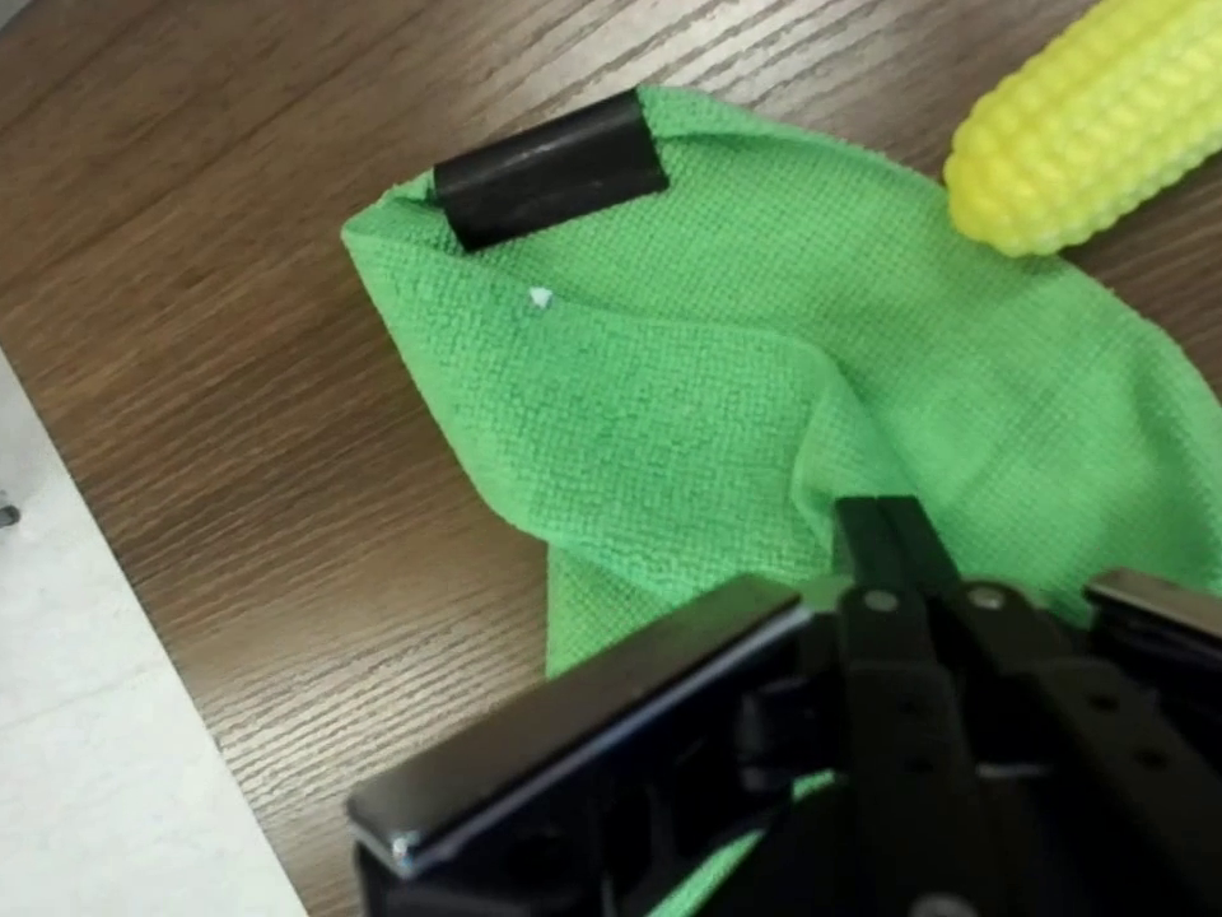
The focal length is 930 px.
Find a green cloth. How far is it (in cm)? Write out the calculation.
Pixel: (780, 354)
Endpoints: (422, 393), (1165, 335)
Size in pixels = sqrt((1165 - 422)**2 + (393 - 335)**2) = 745 px
Actual size ~ 15.7 cm
Distance from the camera = focal length * actual size / size in pixels = 930 * 15.7 / 745 = 19.6 cm
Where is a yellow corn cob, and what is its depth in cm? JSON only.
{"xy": [1166, 71], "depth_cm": 15.8}
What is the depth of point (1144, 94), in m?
0.158
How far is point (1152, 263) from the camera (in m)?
0.183
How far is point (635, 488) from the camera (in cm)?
20.9
